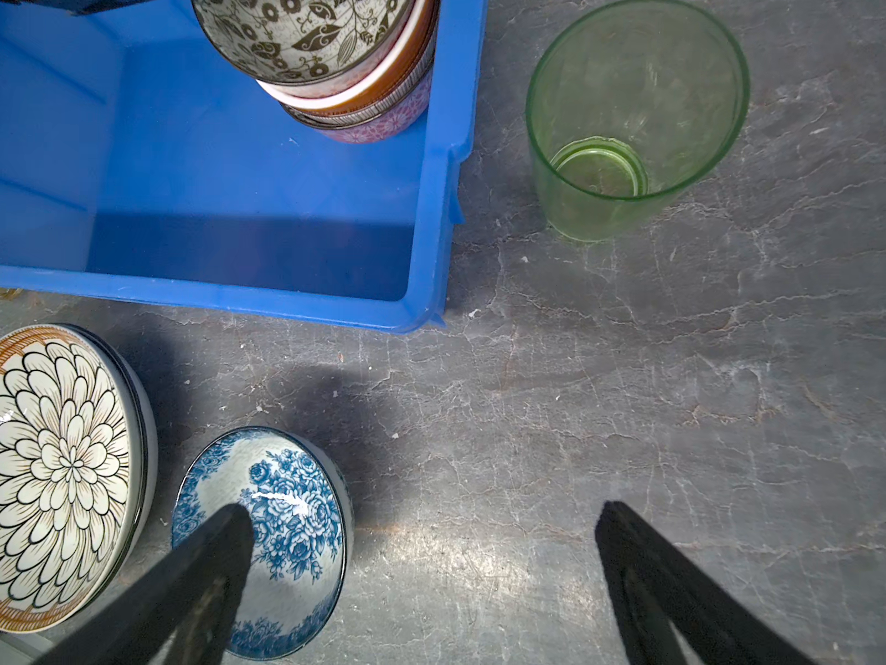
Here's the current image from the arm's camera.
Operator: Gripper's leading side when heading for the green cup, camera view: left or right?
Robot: right
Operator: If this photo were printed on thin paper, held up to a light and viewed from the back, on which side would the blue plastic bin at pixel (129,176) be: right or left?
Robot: right
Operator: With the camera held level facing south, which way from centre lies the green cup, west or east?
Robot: west
